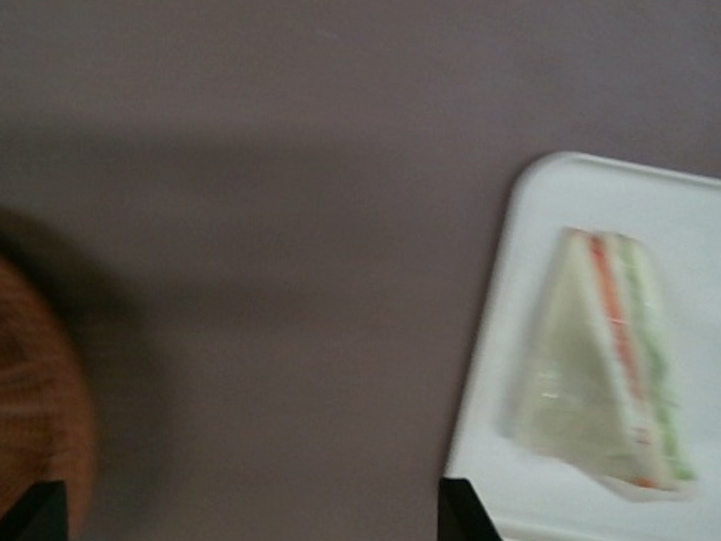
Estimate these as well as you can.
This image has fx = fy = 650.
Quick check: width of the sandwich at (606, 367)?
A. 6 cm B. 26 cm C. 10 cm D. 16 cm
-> C. 10 cm
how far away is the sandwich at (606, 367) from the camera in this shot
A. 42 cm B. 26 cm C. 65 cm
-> A. 42 cm
